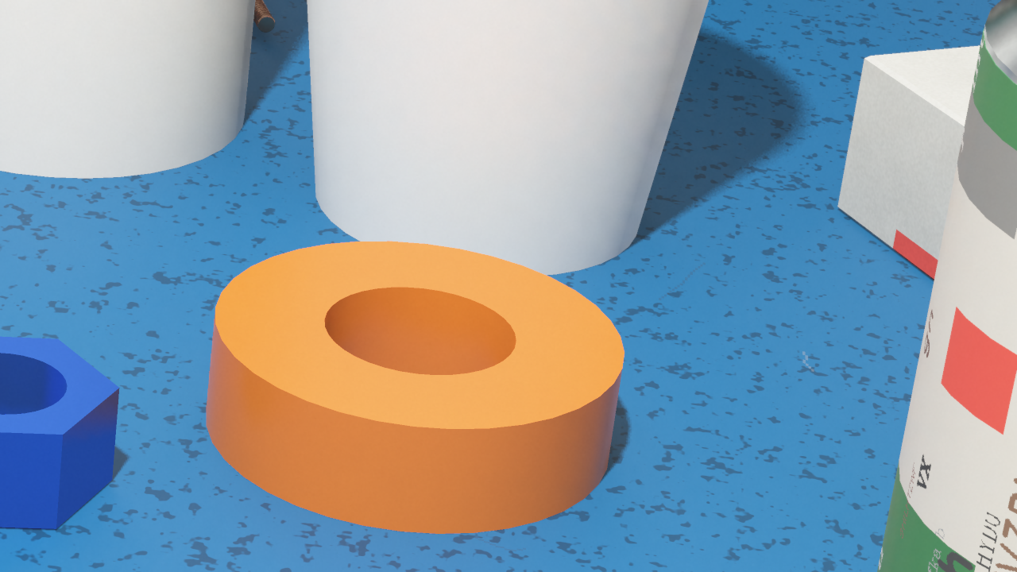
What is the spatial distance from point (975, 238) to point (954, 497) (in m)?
0.04

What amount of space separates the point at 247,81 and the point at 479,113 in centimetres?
8.4

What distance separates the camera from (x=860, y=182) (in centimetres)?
65.0

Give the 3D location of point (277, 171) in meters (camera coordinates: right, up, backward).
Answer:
(-0.045, 0.022, -0.642)

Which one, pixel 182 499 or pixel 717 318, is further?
pixel 717 318

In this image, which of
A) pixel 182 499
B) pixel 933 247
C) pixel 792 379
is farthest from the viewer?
pixel 933 247

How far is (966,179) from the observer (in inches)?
16.51

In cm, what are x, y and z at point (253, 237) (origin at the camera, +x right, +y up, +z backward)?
(-4.8, 0.9, -61.4)

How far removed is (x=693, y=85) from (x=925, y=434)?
28.6 cm

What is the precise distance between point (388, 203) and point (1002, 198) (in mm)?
216

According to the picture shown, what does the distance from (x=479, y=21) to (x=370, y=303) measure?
0.193 ft

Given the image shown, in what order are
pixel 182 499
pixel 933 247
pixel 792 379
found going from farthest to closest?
pixel 933 247 → pixel 792 379 → pixel 182 499

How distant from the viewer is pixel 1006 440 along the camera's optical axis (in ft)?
1.36

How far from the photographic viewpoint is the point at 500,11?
22.86 inches

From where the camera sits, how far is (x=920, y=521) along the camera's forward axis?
433 mm

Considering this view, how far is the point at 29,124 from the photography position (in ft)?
2.04

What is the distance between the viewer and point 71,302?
1.905 feet

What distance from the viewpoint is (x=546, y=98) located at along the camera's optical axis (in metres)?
0.59

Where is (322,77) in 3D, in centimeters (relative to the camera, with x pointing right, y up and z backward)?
(-3.5, 3.9, -61.3)

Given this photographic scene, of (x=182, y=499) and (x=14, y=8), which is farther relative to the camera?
(x=14, y=8)

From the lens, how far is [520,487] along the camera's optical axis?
524mm

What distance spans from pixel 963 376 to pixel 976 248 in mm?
17
